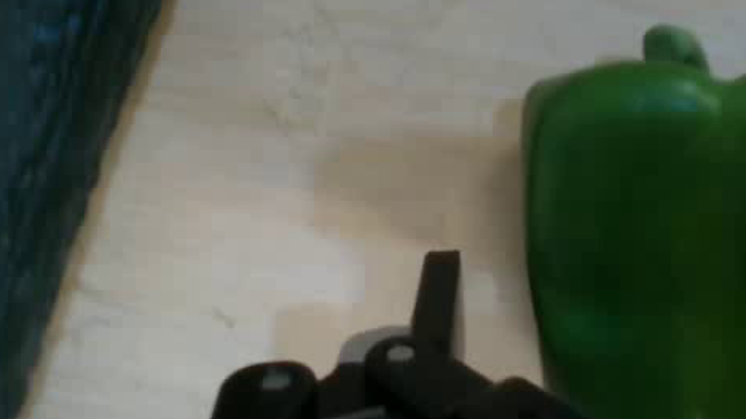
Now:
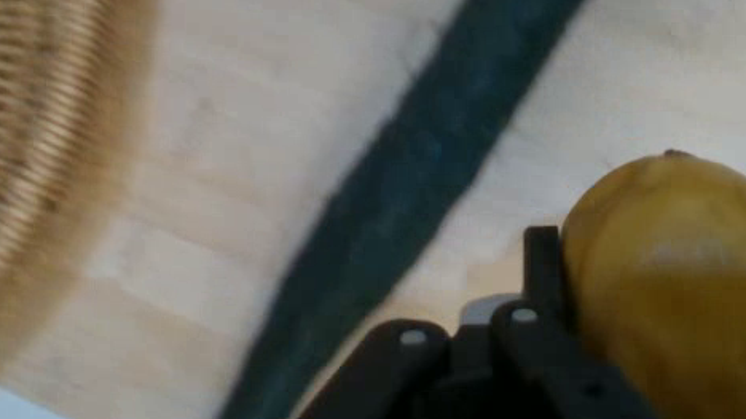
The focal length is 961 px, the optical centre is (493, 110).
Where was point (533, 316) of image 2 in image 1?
on the gripper
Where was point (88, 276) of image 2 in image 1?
out of view
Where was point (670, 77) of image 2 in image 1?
[277, 175]
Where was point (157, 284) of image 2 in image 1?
out of view
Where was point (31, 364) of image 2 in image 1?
out of view
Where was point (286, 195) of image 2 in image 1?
out of view
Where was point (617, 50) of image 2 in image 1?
[198, 149]
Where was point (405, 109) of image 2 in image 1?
out of view
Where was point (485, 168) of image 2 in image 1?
[47, 351]
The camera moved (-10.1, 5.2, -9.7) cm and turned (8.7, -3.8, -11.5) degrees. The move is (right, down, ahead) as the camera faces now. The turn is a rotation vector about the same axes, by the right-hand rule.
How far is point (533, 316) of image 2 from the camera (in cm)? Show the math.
In image 1: it moves with the camera, so can't triangulate
Depth: about 13.5 cm
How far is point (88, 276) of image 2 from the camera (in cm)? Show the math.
In image 1: out of view, so can't triangulate
Depth: about 33.5 cm
